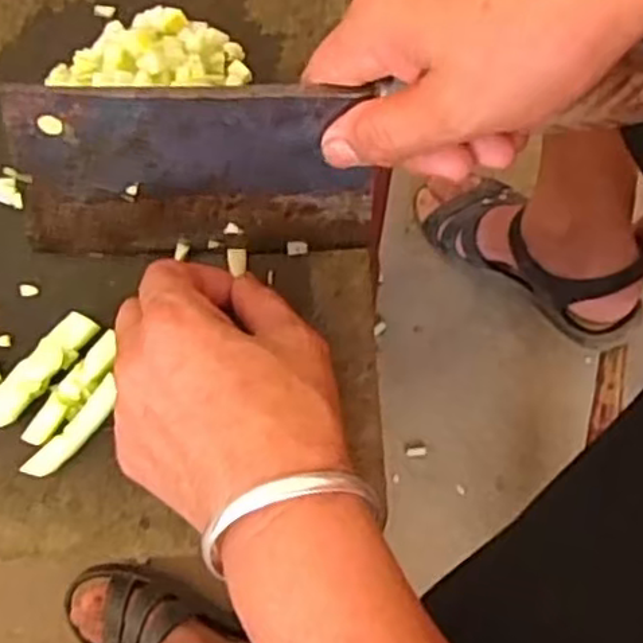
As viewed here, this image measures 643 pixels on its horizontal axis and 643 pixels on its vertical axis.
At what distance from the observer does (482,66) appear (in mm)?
271

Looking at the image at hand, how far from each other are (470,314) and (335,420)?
521 millimetres

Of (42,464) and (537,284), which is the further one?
(537,284)

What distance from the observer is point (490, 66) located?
10.65 inches

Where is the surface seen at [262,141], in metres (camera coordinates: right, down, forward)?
(-0.024, -0.071, 0.331)

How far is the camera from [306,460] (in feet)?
0.896

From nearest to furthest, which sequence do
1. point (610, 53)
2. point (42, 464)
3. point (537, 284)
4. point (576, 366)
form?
point (610, 53), point (42, 464), point (537, 284), point (576, 366)

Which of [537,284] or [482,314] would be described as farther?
[482,314]

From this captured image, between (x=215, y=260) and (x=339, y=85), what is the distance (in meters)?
0.105

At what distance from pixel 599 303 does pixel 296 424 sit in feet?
1.523

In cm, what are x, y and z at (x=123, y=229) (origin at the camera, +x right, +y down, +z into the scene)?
(-8.9, -4.1, 36.6)

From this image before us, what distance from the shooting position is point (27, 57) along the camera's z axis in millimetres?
411

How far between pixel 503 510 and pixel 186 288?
20.15 inches

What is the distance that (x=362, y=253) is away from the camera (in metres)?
0.382

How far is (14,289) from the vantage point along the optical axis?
1.246 feet

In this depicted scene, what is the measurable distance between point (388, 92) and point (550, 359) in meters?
0.525

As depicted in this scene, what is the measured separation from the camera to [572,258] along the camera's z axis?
0.665 metres

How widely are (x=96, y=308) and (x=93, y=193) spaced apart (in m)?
0.056

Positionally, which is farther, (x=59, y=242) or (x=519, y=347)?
(x=519, y=347)

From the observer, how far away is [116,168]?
0.339 meters

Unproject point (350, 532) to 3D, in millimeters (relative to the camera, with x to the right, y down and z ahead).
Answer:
(9, 67, 262)

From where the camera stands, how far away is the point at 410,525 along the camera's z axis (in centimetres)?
73.3

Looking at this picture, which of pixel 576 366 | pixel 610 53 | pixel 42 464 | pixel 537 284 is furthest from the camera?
pixel 576 366
